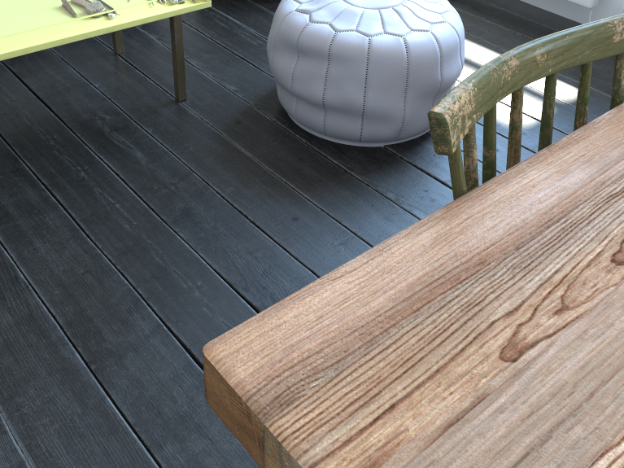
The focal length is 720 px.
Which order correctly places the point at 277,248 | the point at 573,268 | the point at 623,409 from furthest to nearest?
1. the point at 277,248
2. the point at 573,268
3. the point at 623,409

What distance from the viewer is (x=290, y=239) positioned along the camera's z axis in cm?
181

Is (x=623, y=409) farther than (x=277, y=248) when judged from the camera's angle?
No

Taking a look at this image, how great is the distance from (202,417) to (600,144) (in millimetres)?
906

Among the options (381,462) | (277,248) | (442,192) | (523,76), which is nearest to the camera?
(381,462)

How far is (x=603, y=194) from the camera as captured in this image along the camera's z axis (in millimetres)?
787

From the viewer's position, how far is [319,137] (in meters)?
2.18

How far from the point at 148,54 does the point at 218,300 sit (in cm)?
127

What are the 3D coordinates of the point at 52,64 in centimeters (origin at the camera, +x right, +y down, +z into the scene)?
(-91, -59, 247)

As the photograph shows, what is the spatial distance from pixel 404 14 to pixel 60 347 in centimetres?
126

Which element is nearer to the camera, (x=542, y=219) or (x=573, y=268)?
(x=573, y=268)

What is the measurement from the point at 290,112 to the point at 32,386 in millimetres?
1092

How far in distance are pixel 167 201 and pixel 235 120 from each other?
44 centimetres

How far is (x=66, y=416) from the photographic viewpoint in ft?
4.62

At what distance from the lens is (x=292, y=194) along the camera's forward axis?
6.40ft

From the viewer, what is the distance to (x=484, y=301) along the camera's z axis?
66 cm

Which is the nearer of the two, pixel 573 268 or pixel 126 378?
pixel 573 268

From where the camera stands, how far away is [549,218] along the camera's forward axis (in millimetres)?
750

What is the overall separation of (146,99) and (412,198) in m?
0.95

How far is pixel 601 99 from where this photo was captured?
243 cm

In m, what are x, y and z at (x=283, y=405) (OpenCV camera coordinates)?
(-0.02, 0.13, 0.57)

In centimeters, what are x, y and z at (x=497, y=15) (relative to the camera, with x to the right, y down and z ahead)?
(80, -94, 298)

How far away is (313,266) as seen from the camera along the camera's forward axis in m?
1.74
